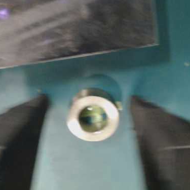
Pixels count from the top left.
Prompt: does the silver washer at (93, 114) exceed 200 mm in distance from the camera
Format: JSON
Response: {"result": false}

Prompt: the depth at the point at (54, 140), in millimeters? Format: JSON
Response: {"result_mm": 175}

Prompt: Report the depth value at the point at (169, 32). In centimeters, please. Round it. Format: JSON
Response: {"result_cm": 15}

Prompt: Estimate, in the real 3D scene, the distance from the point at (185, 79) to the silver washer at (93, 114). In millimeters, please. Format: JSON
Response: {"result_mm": 49}

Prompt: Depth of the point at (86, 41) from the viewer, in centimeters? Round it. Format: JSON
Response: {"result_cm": 13}

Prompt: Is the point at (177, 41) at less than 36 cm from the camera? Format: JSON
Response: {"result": true}

